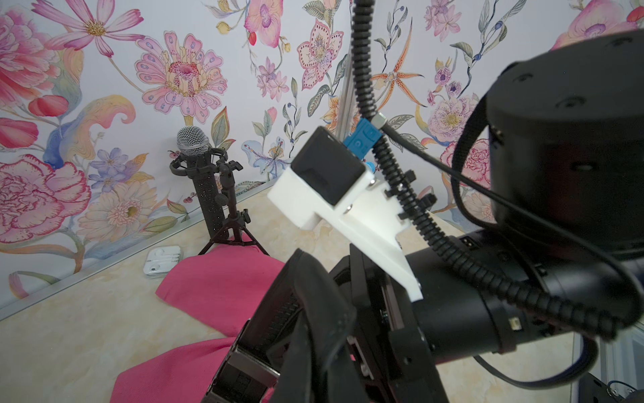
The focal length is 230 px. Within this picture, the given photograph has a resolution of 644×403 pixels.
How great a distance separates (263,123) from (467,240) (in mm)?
547

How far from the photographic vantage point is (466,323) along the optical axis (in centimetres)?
11.1

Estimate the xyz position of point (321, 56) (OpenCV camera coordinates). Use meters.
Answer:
(0.008, -0.361, 0.622)

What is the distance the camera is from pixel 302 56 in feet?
1.882

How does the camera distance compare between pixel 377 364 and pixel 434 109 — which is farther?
pixel 434 109

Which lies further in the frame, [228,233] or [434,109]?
[434,109]

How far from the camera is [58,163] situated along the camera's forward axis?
0.344m

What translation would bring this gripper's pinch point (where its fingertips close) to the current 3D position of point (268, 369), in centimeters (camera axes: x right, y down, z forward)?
(-3.4, 6.0, 5.9)

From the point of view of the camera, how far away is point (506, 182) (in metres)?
0.099

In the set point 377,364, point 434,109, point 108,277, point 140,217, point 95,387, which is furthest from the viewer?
point 434,109

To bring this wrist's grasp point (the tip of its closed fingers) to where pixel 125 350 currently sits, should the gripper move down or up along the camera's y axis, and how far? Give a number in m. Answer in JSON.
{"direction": "down", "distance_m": 0.169}

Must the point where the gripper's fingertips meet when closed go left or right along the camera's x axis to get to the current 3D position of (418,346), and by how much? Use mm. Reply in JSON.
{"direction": "right", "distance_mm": 40}

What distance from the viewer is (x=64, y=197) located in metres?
0.369

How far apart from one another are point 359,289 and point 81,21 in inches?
18.14

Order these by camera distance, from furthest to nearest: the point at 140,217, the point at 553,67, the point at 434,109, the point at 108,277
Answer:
the point at 434,109 → the point at 140,217 → the point at 108,277 → the point at 553,67

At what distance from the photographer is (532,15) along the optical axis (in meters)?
0.428

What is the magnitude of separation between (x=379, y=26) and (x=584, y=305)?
2.379 ft

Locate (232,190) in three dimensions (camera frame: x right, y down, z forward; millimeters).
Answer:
(-151, -10, 395)

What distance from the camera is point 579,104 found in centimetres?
7.2

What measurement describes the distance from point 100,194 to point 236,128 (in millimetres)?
278

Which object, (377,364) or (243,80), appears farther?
(243,80)

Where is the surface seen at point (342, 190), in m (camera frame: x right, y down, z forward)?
(0.012, -0.003, 0.111)

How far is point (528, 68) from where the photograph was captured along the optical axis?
3.72 inches

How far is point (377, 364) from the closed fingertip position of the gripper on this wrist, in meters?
0.051

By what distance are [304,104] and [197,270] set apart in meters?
0.487

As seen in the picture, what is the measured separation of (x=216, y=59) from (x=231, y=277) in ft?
1.266

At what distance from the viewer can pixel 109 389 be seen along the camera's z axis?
312 mm
